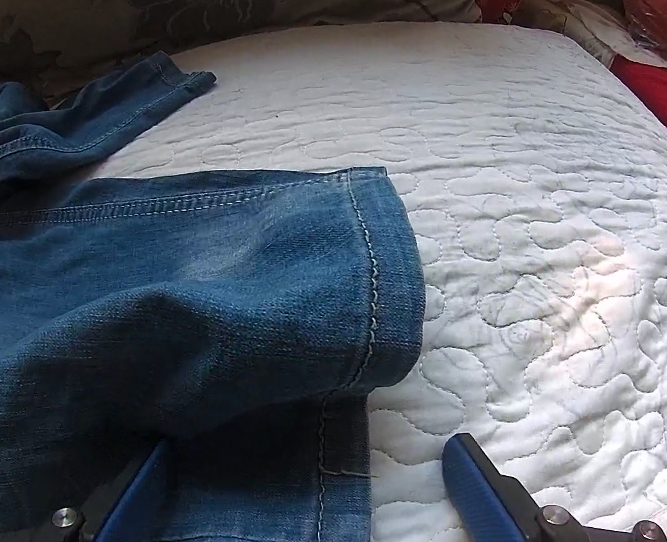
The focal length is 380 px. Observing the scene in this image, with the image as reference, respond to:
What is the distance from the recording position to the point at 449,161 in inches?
7.08

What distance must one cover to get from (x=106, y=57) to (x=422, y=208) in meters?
0.422

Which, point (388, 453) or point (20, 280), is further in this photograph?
point (20, 280)

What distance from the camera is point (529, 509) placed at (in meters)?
0.066

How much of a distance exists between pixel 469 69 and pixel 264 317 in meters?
0.259

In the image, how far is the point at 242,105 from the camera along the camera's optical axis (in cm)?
22.8

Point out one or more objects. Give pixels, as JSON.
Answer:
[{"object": "pants", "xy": [100, 304]}]

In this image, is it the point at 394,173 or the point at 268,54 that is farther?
the point at 268,54

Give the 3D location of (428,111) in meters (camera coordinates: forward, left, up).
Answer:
(0.209, -0.057, 0.096)

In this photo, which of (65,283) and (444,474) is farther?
(65,283)

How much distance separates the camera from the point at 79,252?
0.160 m

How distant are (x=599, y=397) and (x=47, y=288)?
24.2 centimetres

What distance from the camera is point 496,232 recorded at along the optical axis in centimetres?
15.2

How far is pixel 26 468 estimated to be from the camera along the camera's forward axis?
7.3 centimetres

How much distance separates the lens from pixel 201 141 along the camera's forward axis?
0.207 m

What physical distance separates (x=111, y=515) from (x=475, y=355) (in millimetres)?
119

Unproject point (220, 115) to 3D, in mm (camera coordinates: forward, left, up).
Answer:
(224, 70, 102)

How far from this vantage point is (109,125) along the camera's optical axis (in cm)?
22.7
